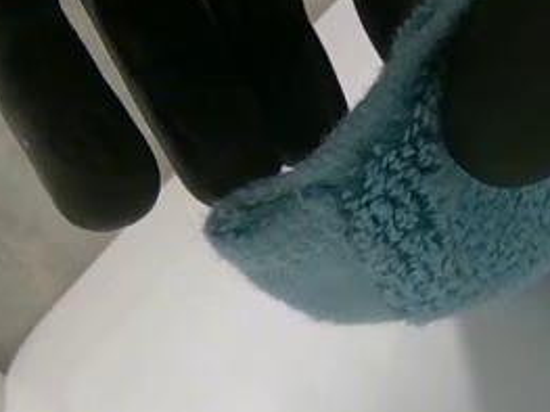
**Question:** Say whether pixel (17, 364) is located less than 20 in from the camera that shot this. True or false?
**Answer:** false

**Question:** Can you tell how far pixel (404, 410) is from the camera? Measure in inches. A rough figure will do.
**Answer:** 12

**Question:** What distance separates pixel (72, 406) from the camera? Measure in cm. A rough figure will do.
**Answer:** 55

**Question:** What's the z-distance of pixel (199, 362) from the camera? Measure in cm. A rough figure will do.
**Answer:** 45

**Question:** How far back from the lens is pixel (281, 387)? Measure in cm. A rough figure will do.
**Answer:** 38

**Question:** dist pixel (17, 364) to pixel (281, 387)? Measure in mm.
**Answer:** 392

